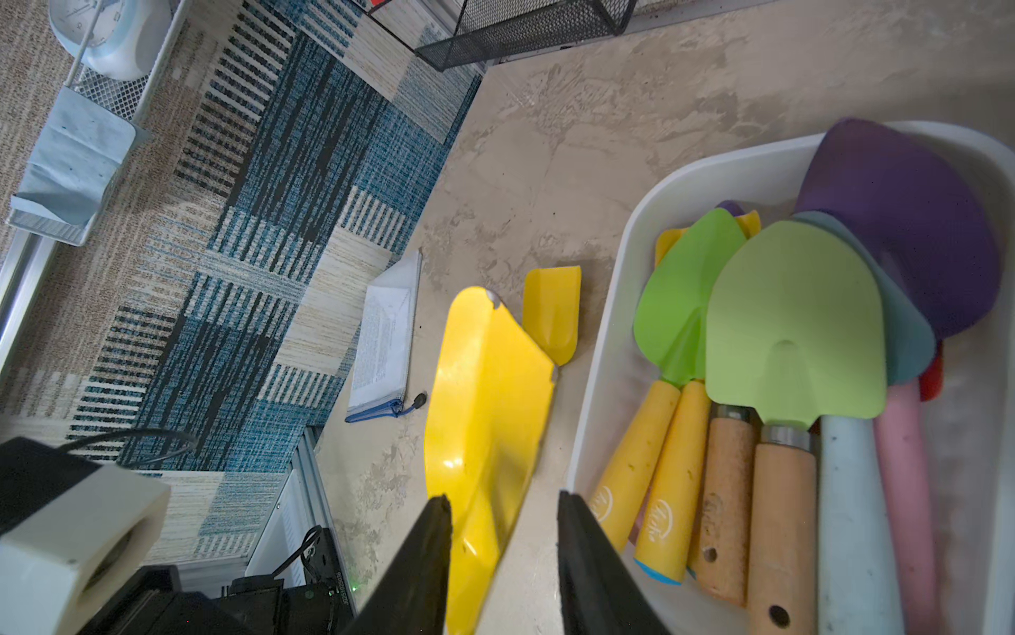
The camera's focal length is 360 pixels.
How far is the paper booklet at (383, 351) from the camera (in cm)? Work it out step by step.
True size ~ 24.1 cm
Edge pixels: (373, 417), (399, 260)
Apparent size = sqrt((399 - 373)**2 + (417 - 260)**2) = 159 px
Depth = focal length * true size / apparent size = 360 * 24.1 / 159 = 54.6 cm
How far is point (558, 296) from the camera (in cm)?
33.4
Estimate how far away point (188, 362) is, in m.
0.563
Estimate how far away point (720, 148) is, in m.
0.286
